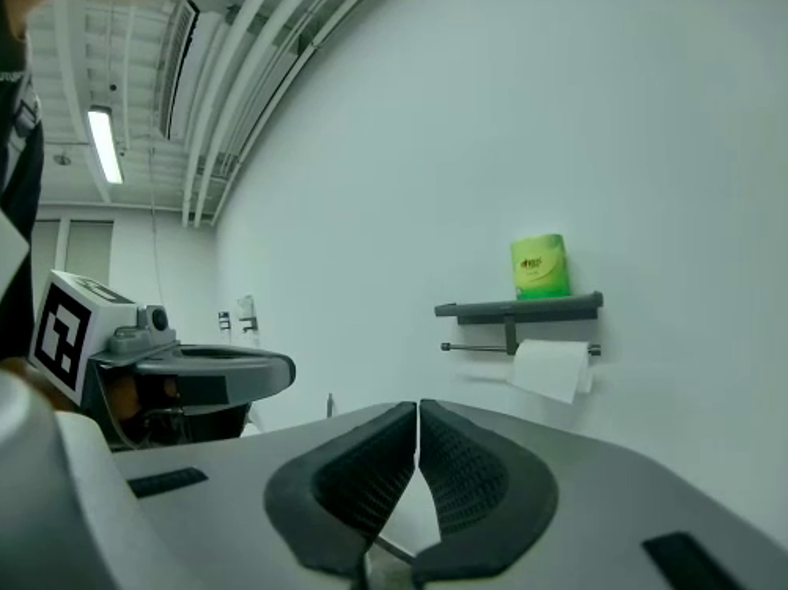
How far off is the holder at [518, 309] from the paper roll at [552, 370], in meters?
The 3D distance between the paper roll and the holder comes to 0.109 m.
What would you say the width of the green pack is, in meters?
The real width of the green pack is roughly 0.087 m.
What's the z-distance of the paper roll from the camera, in meters?
Looking through the camera, the paper roll is about 0.323 m away.
